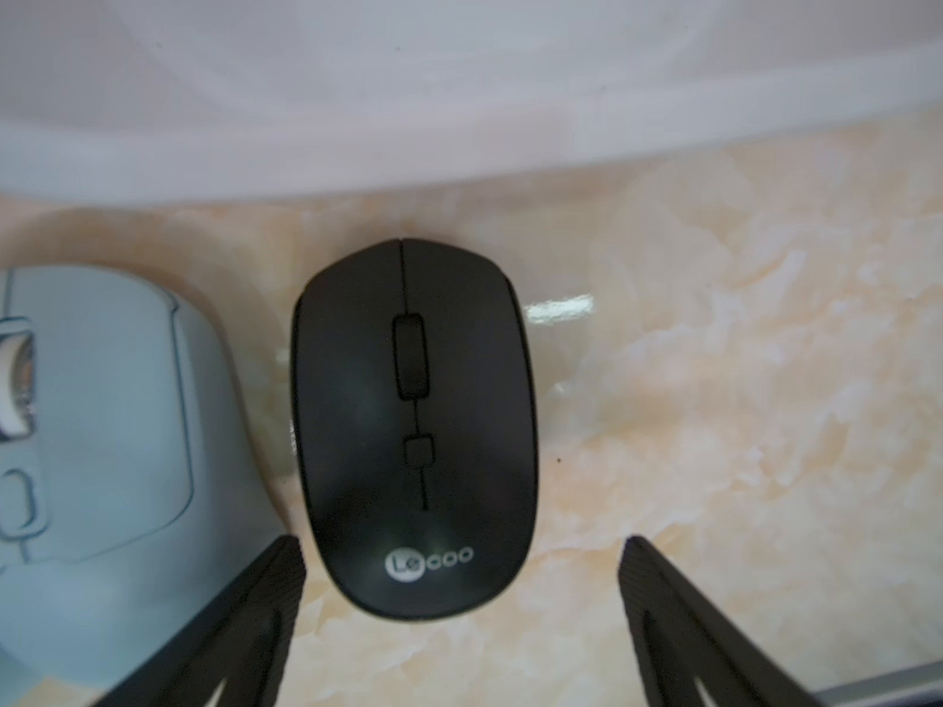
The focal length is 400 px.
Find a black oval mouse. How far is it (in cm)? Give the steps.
Position in the image: (410, 362)
Endpoints: (400, 241), (431, 618)
Span in the image = sqrt((431 - 400)^2 + (618 - 241)^2) = 378 px
Actual span: about 8.4 cm
Distance from the camera = focal length * actual span / span in the image = 400 * 8.4 / 378 = 8.9 cm
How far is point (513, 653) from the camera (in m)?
0.146
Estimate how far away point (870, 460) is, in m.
0.142
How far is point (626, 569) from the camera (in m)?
0.100
